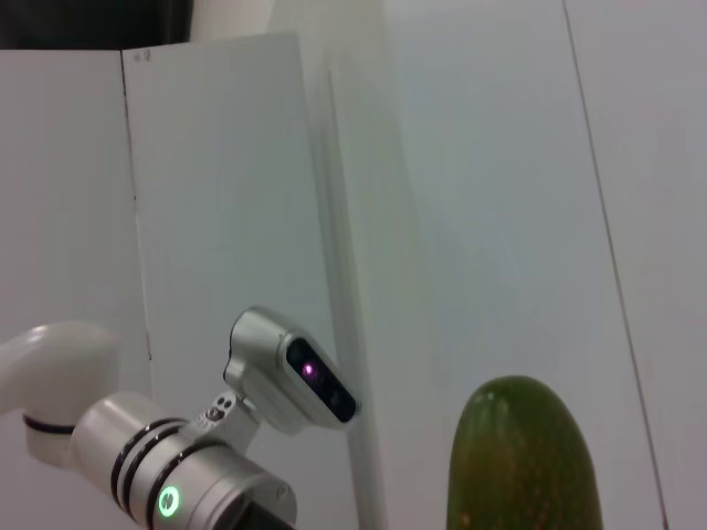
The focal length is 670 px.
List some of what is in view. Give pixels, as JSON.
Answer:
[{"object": "cucumber", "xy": [525, 459]}]

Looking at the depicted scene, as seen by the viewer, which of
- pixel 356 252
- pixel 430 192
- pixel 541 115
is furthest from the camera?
pixel 356 252

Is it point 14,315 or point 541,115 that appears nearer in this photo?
point 541,115

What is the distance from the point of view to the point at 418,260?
3.075 feet

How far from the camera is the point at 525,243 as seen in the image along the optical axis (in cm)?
67.8

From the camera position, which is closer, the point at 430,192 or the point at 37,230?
the point at 430,192

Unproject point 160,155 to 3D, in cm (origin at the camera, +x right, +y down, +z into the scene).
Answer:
(-39.8, -22.3, 133.8)

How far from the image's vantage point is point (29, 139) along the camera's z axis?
1.330 m

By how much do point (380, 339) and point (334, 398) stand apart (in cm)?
71.7

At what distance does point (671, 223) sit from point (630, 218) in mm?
43

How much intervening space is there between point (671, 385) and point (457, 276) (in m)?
0.343

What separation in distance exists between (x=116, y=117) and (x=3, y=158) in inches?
9.10

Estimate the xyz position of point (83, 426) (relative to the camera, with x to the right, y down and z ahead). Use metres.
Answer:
(-0.169, 0.097, 0.411)

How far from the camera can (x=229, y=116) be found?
4.410 ft

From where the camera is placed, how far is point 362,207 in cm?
113.2

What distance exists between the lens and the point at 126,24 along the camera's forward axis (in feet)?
9.600

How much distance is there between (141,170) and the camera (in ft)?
4.379

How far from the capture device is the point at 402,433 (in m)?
1.072
